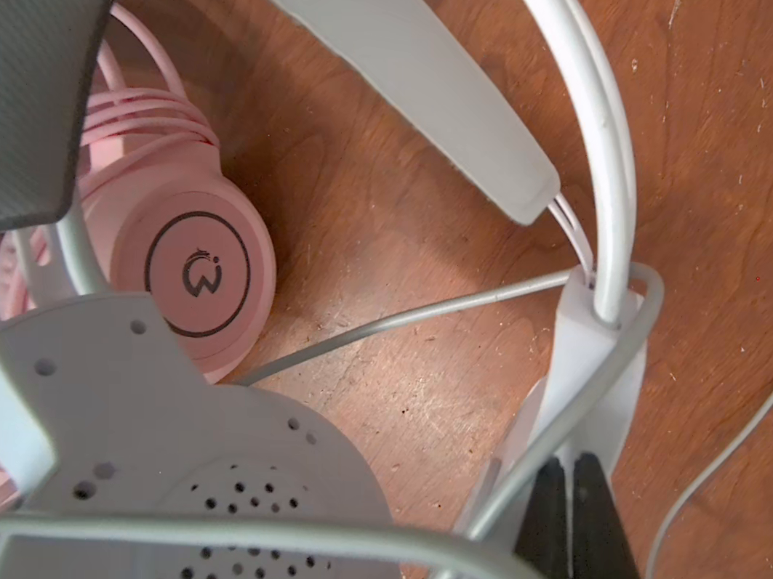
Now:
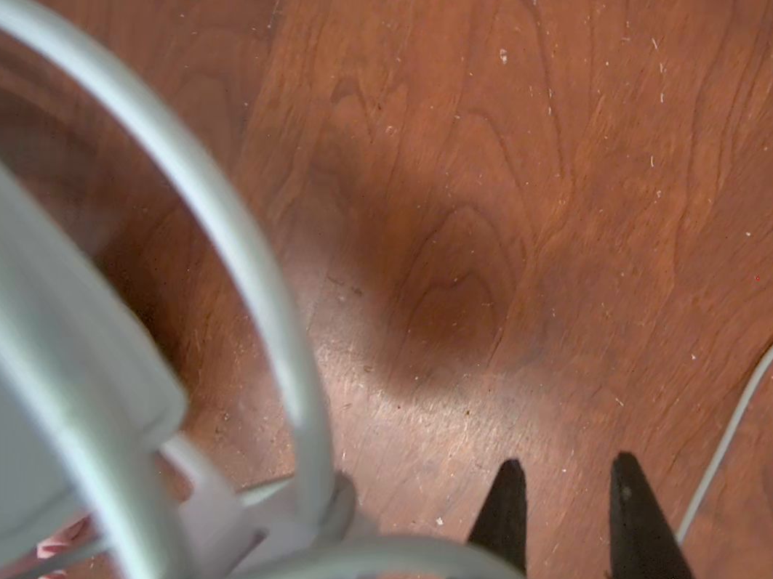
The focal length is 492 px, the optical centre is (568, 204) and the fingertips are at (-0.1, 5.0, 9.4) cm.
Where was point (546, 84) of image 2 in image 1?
[665, 96]
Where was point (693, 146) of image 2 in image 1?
out of view
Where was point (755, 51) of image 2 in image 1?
out of view
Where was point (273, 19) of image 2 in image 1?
out of view
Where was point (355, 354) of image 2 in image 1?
[449, 293]
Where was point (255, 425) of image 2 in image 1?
[343, 340]
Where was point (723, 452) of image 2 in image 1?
[751, 434]
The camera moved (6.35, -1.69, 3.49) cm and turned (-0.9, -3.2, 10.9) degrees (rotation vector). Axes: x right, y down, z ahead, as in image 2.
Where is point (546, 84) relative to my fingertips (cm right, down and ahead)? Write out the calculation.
In image 1: (665, 96)
Lens distortion: small
Corrected for the turn = (665, 96) rotated by (0.9, 3.2, -10.9) degrees = (671, 67)
Shift in x = 671 - 546 = 125 px
Pixels from centre = 671 - 568 = 103 px
Depth = (focal length * move right - pixels from centre * move ahead) / shift = (492 * 6.35 - 103 * 3.49) / 125 = (3124.2 - 359.47) / 125 = 2764.73 / 125 = 22.1 cm
Right of the camera: about -1.0 cm
Down from the camera: about -5.0 cm
From the fingertips = (right, down, depth) - fingertips = (-1.0, -5.0, 22.1) - (-0.1, 5.0, 9.4) = (-0.9, -10.0, 12.7) cm
If I closed now, would that point be between the fingertips? no
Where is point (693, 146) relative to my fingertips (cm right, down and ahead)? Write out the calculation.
In image 1: out of view, so can't triangulate
Depth: about 21.7 cm
Right of the camera: about 5.5 cm
Down from the camera: about -2.4 cm
From the fingertips = (right, down, depth) - fingertips = (5.5, -2.4, 21.7) - (-0.1, 5.0, 9.4) = (5.6, -7.4, 12.3) cm
If I closed now, would that point be between the fingertips? no
